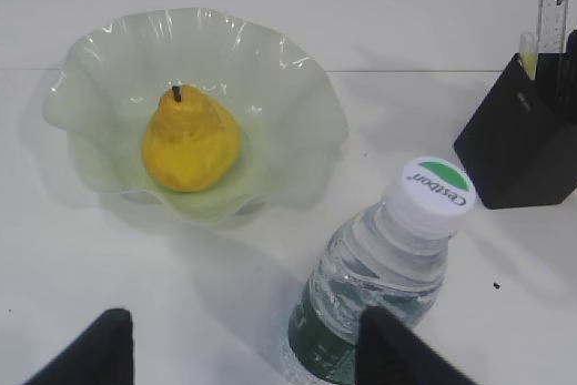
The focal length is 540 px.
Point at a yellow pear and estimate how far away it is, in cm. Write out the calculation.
Position in the image: (192, 138)
Endpoints: (171, 189), (212, 98)
Size in pixels = sqrt((212 - 171)^2 + (189 - 98)^2) = 100 px
Real size ≈ 7.0 cm
Distance = focal length * real size / size in pixels = 540 * 7.0 / 100 = 37.8 cm
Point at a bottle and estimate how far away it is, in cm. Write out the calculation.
Position in the image: (384, 260)
Endpoints: (327, 248), (430, 305)
Size in pixels = sqrt((430 - 327)^2 + (305 - 248)^2) = 118 px
Real size ≈ 5.5 cm
Distance = focal length * real size / size in pixels = 540 * 5.5 / 118 = 25.2 cm
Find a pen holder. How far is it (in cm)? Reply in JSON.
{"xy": [522, 156], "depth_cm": 40.8}
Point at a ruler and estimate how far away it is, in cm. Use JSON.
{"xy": [552, 7], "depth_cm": 40.0}
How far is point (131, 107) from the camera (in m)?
0.453
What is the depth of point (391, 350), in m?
0.097
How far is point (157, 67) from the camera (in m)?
0.460
